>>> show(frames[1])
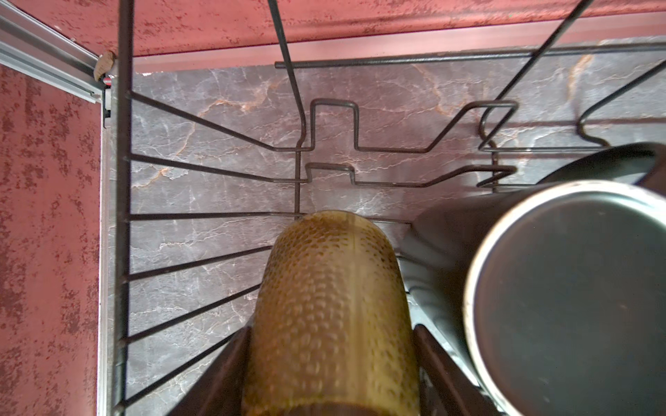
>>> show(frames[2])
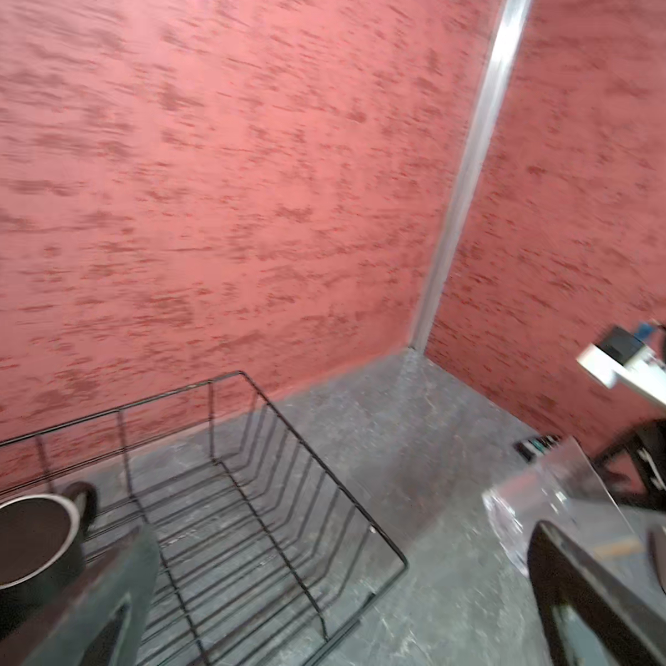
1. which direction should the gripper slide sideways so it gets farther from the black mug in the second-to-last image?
left
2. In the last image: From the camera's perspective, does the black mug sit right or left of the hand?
left
